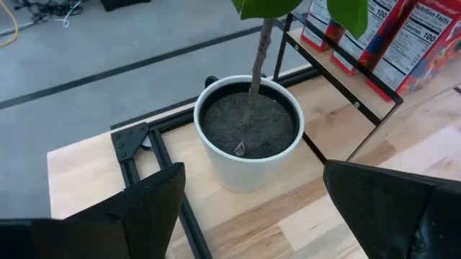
the red box at [425, 47] lateral side vs the fingertips = right
remaining fingertip advance to the plant pot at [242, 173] (cm) = 14.7
fingertip plane to the potted plant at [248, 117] (cm) = 17.3
